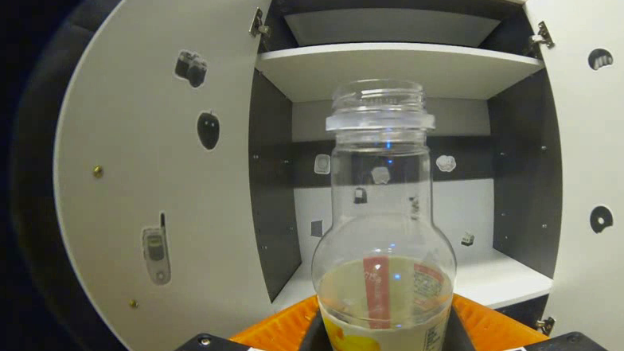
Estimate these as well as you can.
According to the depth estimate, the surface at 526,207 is 14.2 in from the camera.
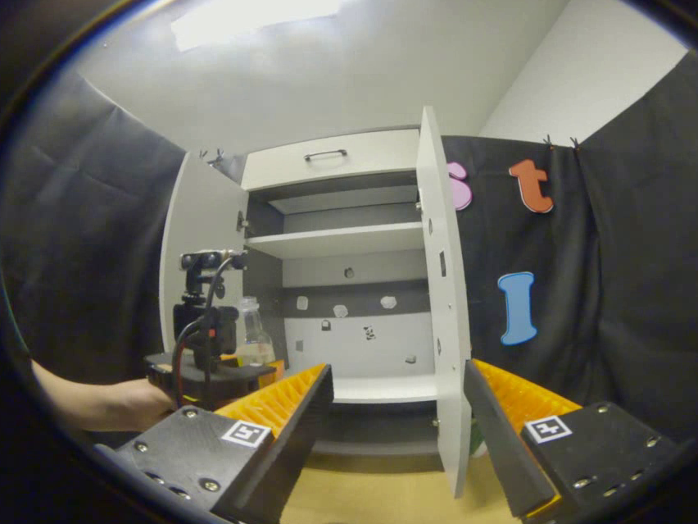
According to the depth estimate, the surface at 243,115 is 77.0 in from the camera.
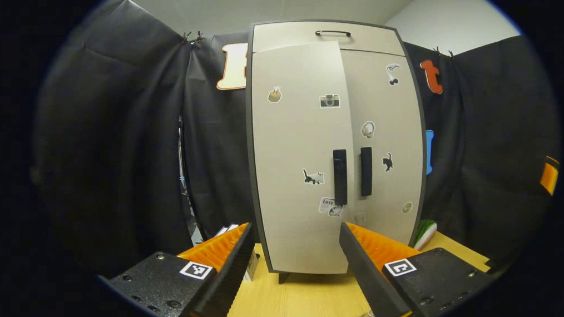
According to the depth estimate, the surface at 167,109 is 27.6 in from the camera.
